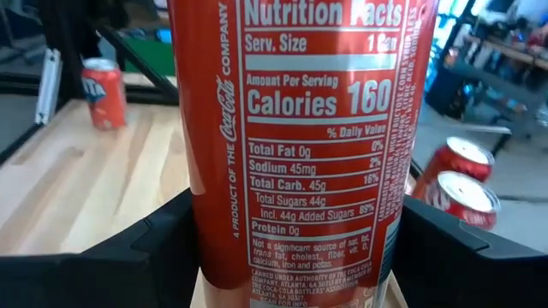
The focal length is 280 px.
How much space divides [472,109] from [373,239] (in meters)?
4.136

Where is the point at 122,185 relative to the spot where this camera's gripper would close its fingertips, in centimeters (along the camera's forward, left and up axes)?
(31.9, 24.2, -3.3)

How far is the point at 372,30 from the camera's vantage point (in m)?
0.053

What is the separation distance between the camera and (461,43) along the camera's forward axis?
134.09 inches

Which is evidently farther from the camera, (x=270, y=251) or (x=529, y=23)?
(x=529, y=23)

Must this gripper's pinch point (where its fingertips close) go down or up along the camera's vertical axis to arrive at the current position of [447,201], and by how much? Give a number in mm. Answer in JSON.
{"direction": "down", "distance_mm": 27}

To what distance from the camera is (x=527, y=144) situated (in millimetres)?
2979

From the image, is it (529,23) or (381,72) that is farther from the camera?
(529,23)

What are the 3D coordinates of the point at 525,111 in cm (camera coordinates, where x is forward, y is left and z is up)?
(289.6, -266.0, 42.6)

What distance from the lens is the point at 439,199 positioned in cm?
26.2

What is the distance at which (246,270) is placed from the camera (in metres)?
0.072

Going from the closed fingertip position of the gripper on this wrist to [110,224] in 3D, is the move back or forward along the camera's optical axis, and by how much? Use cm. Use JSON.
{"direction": "forward", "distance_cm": 25.8}

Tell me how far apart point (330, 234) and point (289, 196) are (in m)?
0.014

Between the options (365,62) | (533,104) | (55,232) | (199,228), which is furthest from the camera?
(533,104)

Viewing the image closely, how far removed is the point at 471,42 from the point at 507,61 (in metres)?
0.494

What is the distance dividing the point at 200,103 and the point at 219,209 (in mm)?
26

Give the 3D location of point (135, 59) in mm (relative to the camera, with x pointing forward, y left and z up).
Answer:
(611, 302, 205)

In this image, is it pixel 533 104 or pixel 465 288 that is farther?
pixel 533 104

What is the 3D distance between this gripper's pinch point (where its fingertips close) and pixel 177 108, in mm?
616

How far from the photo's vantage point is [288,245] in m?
0.066

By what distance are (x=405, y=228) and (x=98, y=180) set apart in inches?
18.19

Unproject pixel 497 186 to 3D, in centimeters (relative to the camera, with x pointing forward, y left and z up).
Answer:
(225.1, -183.7, -28.4)

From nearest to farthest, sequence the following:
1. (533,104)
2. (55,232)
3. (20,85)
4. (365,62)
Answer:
(365,62), (55,232), (20,85), (533,104)

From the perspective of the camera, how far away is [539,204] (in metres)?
2.114

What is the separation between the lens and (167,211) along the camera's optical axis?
3.14 inches

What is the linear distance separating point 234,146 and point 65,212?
41.8 centimetres

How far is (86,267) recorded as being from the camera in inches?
1.68
